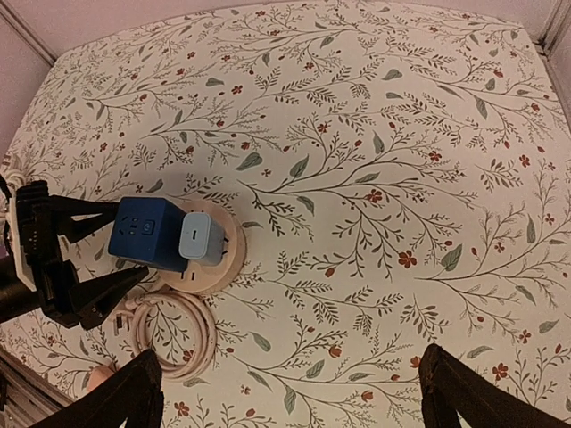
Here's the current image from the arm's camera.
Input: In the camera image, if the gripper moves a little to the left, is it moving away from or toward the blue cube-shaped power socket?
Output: Toward.
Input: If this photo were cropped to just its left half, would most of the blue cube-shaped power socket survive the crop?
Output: Yes.
